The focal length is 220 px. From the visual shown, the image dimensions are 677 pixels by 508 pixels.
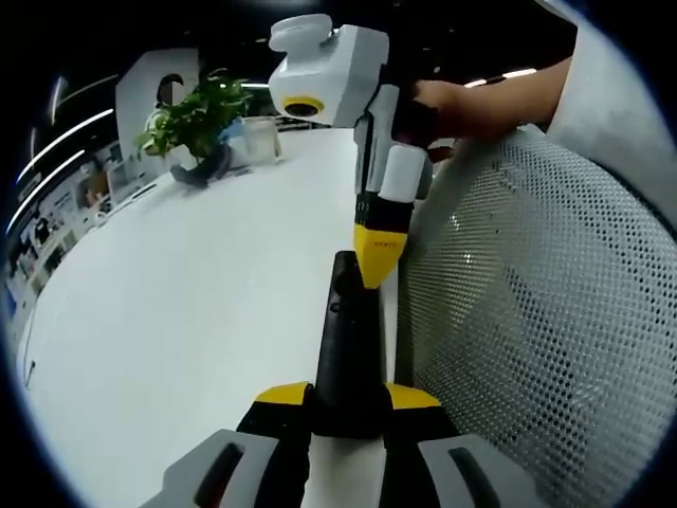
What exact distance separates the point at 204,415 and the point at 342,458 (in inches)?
3.61

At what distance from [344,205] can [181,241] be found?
9.70 inches

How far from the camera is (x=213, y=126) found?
418 millimetres

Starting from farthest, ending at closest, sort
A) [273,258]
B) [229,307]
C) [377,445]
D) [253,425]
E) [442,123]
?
[273,258] > [229,307] > [442,123] > [377,445] > [253,425]

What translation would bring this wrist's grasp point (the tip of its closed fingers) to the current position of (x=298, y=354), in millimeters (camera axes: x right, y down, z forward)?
(-32, 6, 17)

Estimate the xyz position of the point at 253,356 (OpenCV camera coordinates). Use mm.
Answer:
(-68, 60, 139)

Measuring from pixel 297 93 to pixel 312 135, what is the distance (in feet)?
3.32

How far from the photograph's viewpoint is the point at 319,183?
38.3 cm

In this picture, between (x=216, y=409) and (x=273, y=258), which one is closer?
(x=216, y=409)

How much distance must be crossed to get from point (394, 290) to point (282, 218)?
18.2cm

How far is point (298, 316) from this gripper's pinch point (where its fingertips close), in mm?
57

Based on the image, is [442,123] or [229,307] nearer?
[442,123]

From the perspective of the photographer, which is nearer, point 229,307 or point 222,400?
point 222,400

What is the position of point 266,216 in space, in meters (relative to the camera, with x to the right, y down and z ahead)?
(-0.117, -0.076, 0.292)

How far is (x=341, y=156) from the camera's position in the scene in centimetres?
55.2

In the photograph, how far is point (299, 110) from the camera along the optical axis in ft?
0.38

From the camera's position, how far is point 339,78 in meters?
0.08

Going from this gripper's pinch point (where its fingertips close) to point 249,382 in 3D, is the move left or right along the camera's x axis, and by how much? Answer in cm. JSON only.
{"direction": "left", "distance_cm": 6.4}

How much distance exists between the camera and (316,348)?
14.5 cm

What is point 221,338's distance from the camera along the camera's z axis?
0.15 m

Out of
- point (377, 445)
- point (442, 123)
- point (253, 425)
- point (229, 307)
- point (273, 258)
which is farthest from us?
point (273, 258)

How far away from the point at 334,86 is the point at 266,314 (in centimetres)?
16.5

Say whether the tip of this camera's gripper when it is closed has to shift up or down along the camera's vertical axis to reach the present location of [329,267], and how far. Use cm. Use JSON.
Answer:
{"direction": "up", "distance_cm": 5.4}

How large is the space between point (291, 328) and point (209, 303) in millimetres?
87

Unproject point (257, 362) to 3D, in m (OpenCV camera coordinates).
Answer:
(-0.063, 0.063, 0.135)

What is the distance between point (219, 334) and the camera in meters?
0.15

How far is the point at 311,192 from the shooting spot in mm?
352
